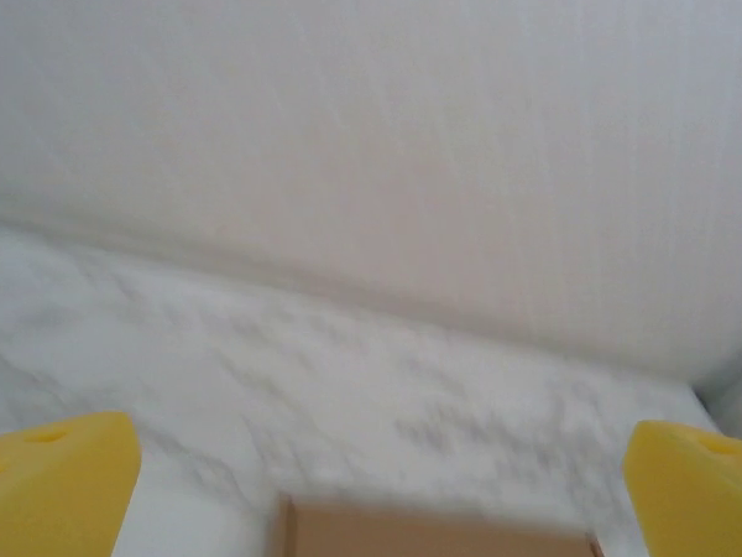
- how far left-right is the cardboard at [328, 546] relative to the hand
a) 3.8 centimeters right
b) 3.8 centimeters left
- b
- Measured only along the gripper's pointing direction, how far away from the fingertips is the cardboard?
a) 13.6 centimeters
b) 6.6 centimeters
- a
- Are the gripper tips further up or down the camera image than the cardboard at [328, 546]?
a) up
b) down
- a
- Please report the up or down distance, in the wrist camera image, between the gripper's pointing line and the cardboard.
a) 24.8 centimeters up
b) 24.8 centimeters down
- b
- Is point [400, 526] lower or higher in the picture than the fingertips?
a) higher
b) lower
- b
